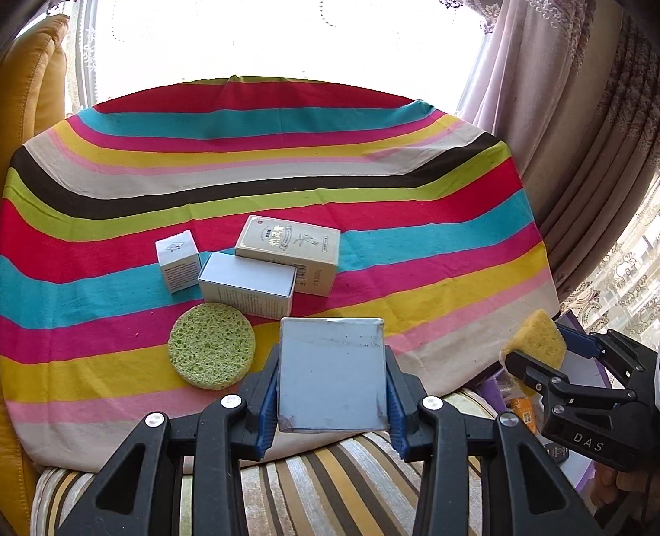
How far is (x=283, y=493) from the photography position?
121mm

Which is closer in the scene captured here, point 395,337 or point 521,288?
point 395,337

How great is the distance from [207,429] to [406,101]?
755 mm

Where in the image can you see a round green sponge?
(212, 350)

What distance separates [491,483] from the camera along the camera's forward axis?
45 millimetres

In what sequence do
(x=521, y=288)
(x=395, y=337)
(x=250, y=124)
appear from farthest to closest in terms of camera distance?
1. (x=250, y=124)
2. (x=521, y=288)
3. (x=395, y=337)

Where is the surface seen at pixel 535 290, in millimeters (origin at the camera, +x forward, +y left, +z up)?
(357, -352, -33)

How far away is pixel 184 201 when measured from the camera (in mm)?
339

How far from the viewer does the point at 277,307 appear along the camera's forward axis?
227 millimetres

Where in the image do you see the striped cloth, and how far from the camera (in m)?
[265, 190], 0.387 m

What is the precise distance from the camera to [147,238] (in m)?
0.282

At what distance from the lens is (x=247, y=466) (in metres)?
0.156

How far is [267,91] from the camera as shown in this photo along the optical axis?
1.534 ft

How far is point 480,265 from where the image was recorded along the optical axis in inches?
14.30

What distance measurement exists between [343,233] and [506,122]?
17.63 inches

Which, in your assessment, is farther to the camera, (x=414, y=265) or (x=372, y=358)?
(x=414, y=265)

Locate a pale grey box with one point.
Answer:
(333, 371)

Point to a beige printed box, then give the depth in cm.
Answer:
(291, 250), 23.6 cm

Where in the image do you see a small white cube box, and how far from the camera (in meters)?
(176, 260), 0.217 meters

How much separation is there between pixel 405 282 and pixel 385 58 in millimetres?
583

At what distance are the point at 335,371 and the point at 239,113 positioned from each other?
21.71 inches

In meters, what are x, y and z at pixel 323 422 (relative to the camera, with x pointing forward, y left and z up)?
(0.078, 0.002, -0.051)
